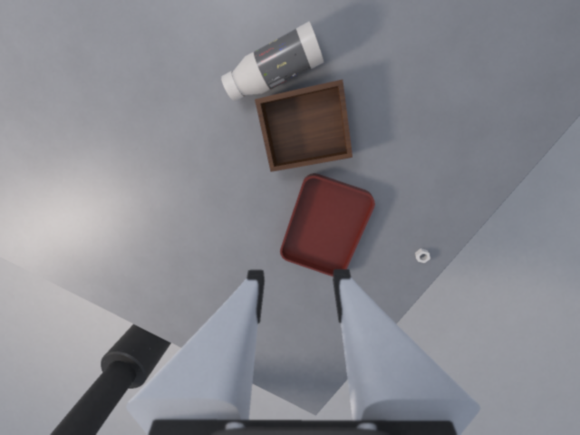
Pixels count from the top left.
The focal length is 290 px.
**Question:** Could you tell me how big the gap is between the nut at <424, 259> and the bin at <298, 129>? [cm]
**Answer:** 16.4 cm

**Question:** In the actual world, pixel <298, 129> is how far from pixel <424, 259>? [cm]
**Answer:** 24.5 cm

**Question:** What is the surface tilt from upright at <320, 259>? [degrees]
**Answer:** 89°

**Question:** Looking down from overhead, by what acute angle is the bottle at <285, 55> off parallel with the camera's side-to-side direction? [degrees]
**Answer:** 24°

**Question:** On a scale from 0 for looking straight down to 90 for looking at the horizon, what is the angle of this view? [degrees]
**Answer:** 21°

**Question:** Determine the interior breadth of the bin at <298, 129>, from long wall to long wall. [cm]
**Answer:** 7.4 cm

